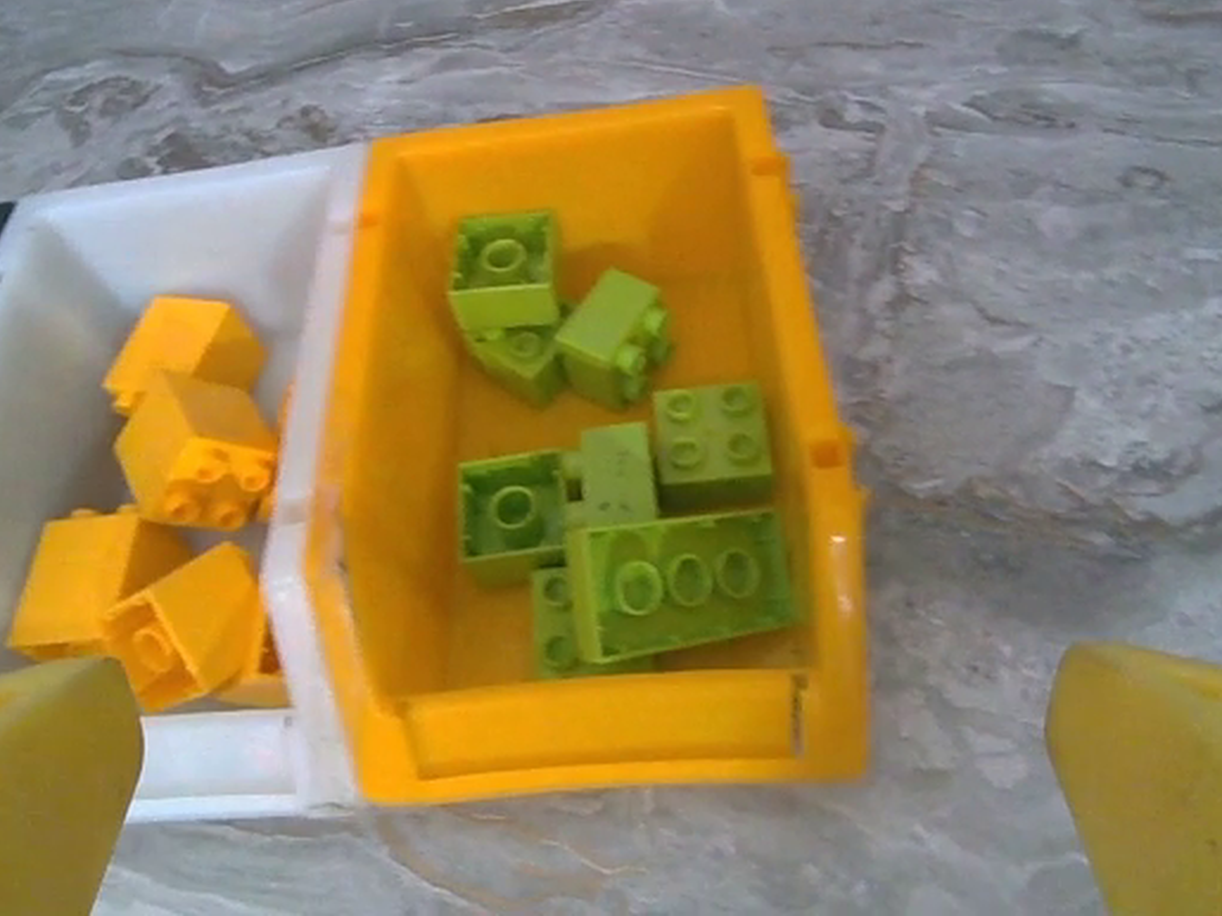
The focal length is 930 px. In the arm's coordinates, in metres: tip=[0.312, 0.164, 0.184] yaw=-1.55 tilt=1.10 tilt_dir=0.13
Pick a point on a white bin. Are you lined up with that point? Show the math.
White bin: at (131, 221)
Going straight down, the gripper lands at: (736, 896)
Gap right in the picture ≈ -0.168 m
Gap up in the picture ≈ 0.185 m
Picture right, in the arm's axes = (cos(yaw), sin(yaw)) = (cos(-1.55), sin(-1.55)) = (0.021, -1.000)
Picture up, in the arm's axes = (-sin(yaw), cos(yaw)) = (1.000, 0.021)
Move = gap right · picture right + gap up · picture up = -0.168 · (0.021, -1.000) + 0.185 · (1.000, 0.021) = (0.181, 0.172) m
New position = tip + move = (0.312, 0.164) + (0.181, 0.172) = (0.493, 0.336) m
Distance to move = √(0.181² + 0.172²) = 0.250 m
Lined up (within 0.02 m)? 0.250 ≥ 0.02, so no
